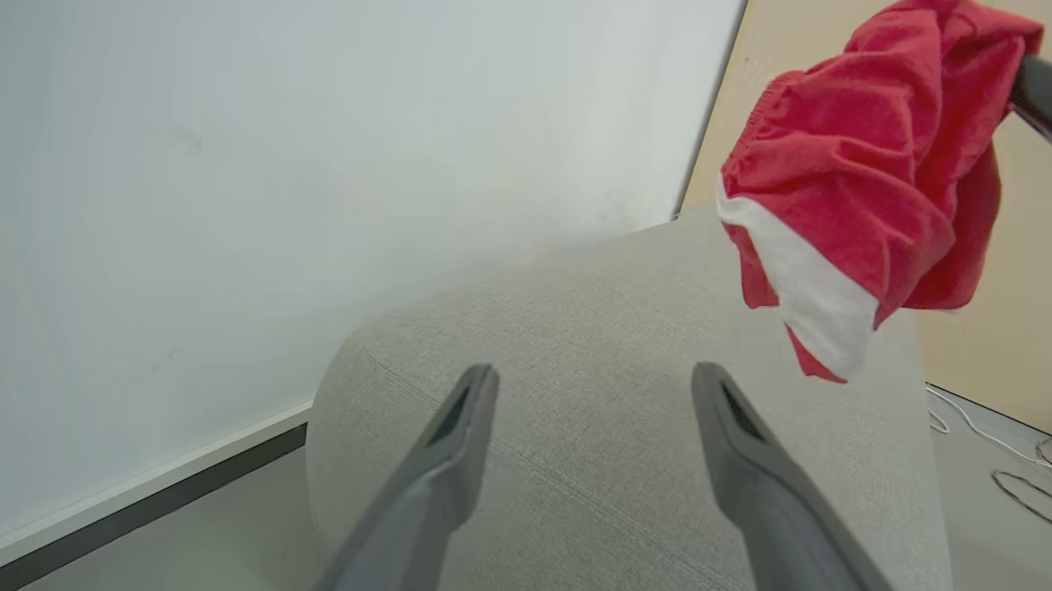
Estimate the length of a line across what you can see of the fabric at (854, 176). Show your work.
Actual span: about 13.8 cm
Edge pixels: (735, 146), (996, 212)
Span in the image = sqrt((996 - 735)^2 + (212 - 146)^2) = 269 px
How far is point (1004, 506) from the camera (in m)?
0.990
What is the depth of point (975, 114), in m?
0.206
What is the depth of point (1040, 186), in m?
1.124
